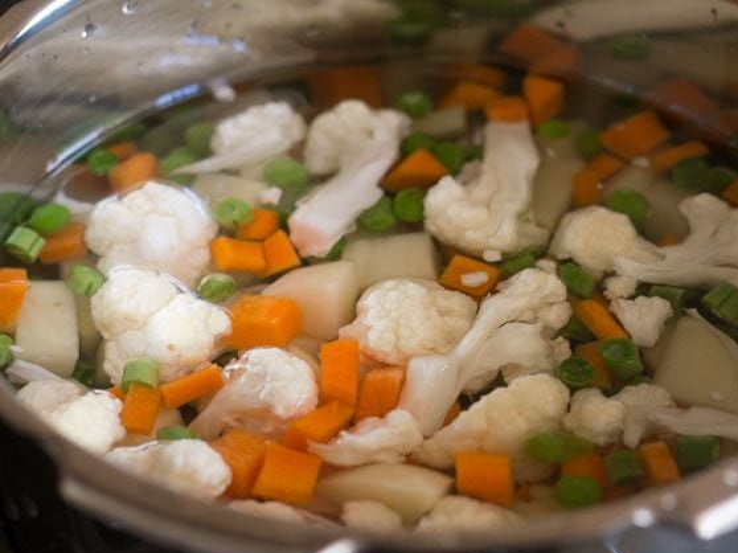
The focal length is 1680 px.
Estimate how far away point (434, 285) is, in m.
0.42
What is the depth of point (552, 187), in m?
0.45
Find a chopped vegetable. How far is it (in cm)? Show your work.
Location: (263, 322)
Edge pixels: (233, 324), (300, 318)
Apparent span = sqrt((300 - 233)^2 + (324 - 318)^2) = 67 px
Actual span: about 1.6 cm
Depth = focal length * actual span / apparent span = 1680 * 1.6 / 67 = 40.1 cm
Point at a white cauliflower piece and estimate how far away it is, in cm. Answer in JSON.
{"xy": [722, 254], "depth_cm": 42.7}
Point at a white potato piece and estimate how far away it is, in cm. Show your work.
Location: (388, 487)
Edge pixels: (316, 486), (450, 488)
Apparent span = sqrt((450 - 316)^2 + (488 - 486)^2) = 134 px
Actual span: about 3.0 cm
Depth = focal length * actual span / apparent span = 1680 * 3.0 / 134 = 37.6 cm
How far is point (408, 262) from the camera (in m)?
0.43
